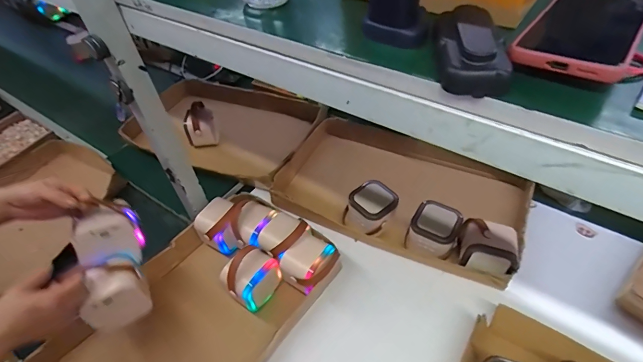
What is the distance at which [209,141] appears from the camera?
1.01m

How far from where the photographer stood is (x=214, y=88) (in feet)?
3.85

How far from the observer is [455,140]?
32.2 centimetres

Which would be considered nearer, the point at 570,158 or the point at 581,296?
the point at 570,158

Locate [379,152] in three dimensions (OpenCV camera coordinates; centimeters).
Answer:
(15.1, -7.4, 97.6)

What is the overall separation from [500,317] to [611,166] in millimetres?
448

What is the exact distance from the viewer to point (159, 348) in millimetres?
720

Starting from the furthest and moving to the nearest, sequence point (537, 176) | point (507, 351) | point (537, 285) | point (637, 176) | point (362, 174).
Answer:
1. point (362, 174)
2. point (537, 285)
3. point (507, 351)
4. point (537, 176)
5. point (637, 176)

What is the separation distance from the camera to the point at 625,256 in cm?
70.9

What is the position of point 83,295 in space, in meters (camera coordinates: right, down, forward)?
(-0.334, 0.161, 0.530)

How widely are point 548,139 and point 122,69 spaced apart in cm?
55.3

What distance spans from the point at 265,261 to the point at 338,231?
188 mm

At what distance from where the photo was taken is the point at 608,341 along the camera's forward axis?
1.998 ft

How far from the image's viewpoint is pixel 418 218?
728mm

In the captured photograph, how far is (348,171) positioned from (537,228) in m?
0.44

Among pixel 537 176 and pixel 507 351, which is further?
pixel 507 351

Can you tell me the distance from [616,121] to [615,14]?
0.425ft

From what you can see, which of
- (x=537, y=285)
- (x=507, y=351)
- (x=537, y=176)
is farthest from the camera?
(x=537, y=285)

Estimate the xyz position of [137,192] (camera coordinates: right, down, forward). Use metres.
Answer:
(-0.455, 0.028, 0.934)

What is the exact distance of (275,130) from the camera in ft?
3.49

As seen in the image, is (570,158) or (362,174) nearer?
(570,158)

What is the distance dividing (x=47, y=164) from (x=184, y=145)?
334 mm

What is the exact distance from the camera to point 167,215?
2.977ft
